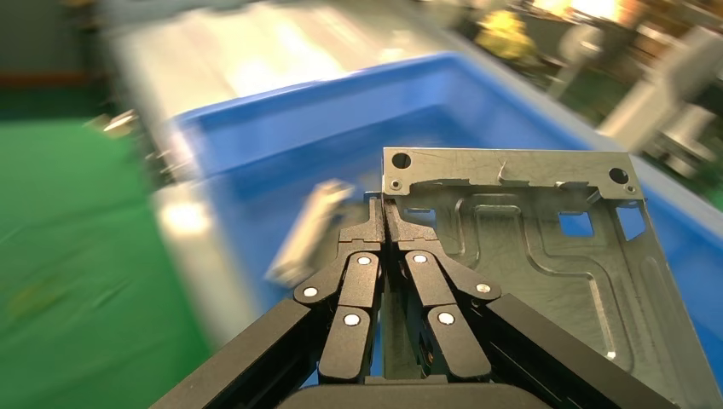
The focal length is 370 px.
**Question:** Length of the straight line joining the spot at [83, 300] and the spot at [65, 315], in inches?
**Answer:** Approx. 1.0 in

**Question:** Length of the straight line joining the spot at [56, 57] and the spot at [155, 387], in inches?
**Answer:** Approx. 79.6 in

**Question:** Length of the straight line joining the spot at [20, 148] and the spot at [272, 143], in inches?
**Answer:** Approx. 22.0 in

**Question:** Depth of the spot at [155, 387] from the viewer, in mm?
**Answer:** Approx. 444 mm

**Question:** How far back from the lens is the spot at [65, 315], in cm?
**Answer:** Approx. 47.0 cm

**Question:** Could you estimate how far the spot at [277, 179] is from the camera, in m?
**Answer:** Approx. 0.372 m

